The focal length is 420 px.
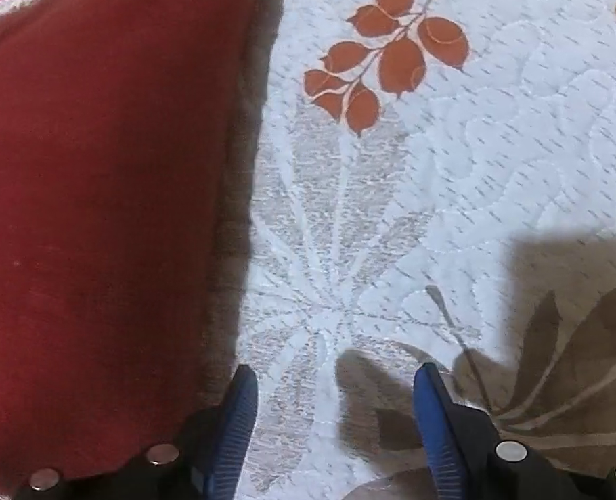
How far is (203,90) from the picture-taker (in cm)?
17.7

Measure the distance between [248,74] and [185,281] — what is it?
0.372ft

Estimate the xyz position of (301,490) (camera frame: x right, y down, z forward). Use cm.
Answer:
(-0.4, 10.8, 16.4)

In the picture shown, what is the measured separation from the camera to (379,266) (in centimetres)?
16.7

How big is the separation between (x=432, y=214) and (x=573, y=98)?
0.08 m

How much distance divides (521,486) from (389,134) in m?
0.15

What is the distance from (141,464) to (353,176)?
0.14 m

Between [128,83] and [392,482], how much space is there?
202 millimetres

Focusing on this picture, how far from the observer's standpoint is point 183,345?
0.17 metres

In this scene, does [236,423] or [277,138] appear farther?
[277,138]

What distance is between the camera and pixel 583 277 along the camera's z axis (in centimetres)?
13.0

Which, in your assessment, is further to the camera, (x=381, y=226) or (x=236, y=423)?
(x=381, y=226)

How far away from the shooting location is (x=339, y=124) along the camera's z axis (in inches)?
7.19

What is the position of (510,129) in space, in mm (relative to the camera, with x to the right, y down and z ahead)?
(79, -48, 145)

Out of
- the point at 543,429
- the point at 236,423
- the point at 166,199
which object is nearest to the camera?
the point at 236,423

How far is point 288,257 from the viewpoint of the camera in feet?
0.60

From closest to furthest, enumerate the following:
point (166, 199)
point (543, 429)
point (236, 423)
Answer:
point (236, 423) → point (543, 429) → point (166, 199)

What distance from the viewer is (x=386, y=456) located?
15.4 cm

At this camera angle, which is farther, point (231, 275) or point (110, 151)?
point (231, 275)

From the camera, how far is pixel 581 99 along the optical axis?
0.423 ft

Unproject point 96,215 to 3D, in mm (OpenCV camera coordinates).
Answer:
(-81, -14, 144)

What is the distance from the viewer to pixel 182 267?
0.557ft

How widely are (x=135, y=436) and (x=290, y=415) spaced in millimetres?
68
